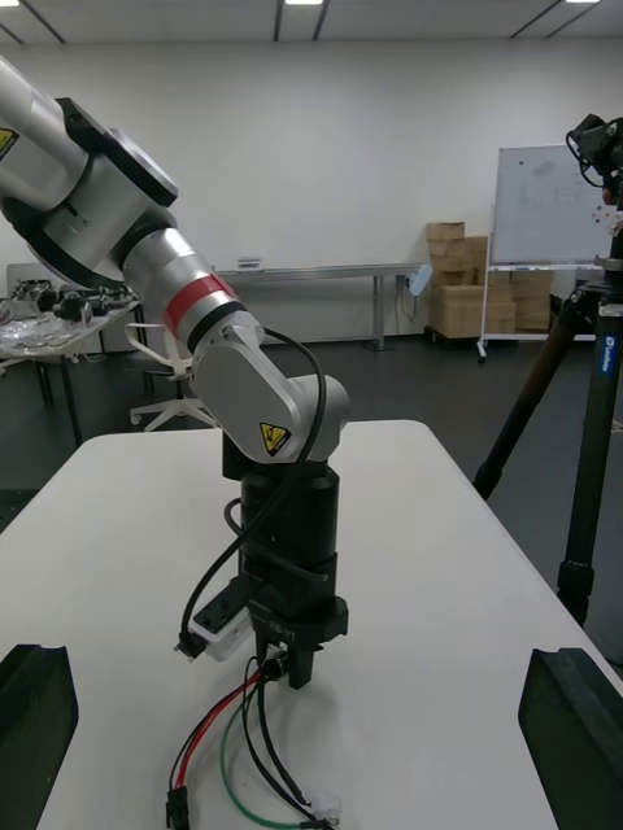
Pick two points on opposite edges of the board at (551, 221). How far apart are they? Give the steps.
Real span ≈ 92.2 cm
Endpoints: (550, 147), (552, 263)
Span in the image = sqrt((552 - 550)^2 + (263 - 147)^2) = 116 px
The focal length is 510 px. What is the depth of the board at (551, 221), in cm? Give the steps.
Distance = focal length * real span / span in the image = 510 * 92.2 / 116 = 405.4 cm
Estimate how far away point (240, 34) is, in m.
4.46
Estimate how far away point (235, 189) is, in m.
4.85
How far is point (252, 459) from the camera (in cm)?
41.6
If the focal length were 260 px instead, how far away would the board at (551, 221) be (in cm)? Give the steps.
Distance = focal length * real span / span in the image = 260 * 92.2 / 116 = 206.7 cm
